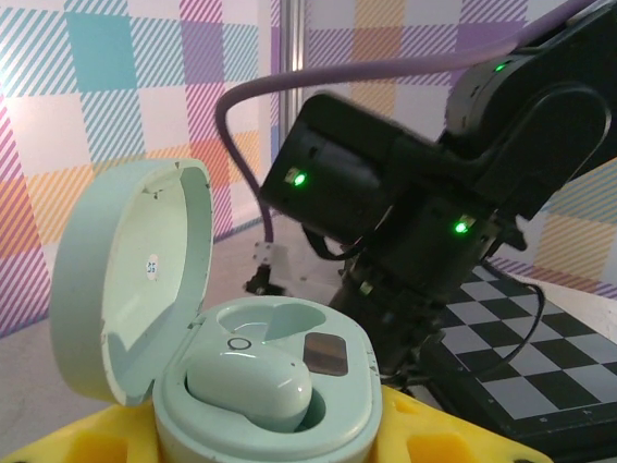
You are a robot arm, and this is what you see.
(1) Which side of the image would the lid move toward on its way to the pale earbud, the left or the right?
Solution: Right.
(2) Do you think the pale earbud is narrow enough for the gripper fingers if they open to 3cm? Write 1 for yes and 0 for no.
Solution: 1
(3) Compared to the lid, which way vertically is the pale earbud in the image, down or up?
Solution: Down.
